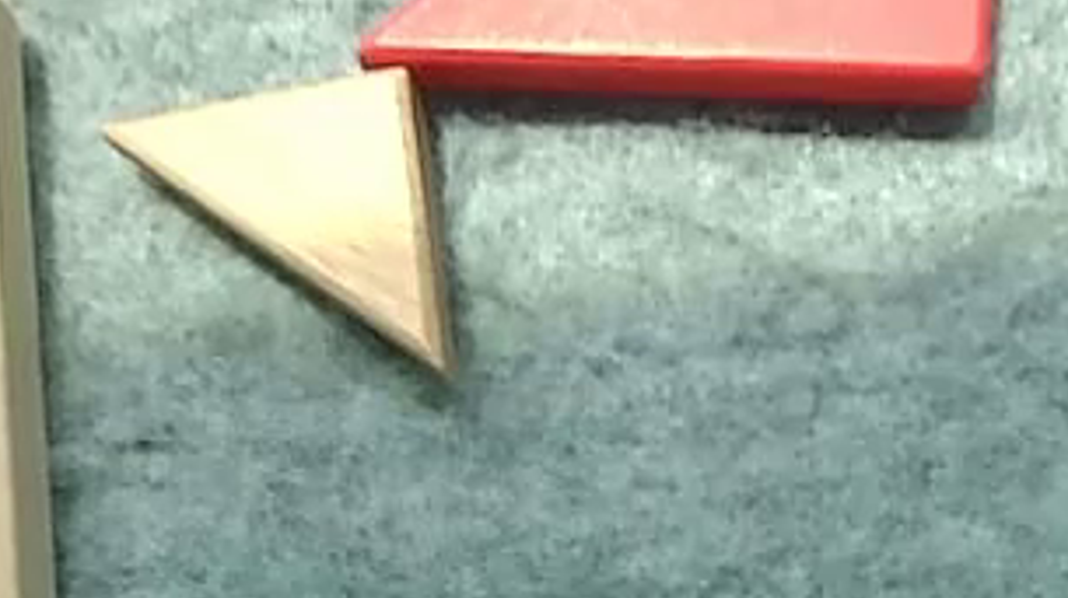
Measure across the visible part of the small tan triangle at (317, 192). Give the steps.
Physical size ≈ 2.4 cm
Edge pixels: (274, 258), (397, 71)
Apparent size = √((397 − 274)² + (258 − 71)²) = 224 px
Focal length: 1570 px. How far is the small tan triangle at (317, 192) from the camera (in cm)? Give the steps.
Distance = focal length × physical size ÷ apparent size = 1570 × 2.4 ÷ 224 = 16.8 cm
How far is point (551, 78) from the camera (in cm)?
17.3
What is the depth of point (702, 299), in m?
0.174
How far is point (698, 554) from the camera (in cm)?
17.0
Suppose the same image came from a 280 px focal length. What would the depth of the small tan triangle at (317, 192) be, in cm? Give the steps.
Distance = focal length × physical size ÷ apparent size = 280 × 2.4 ÷ 224 = 3.0 cm
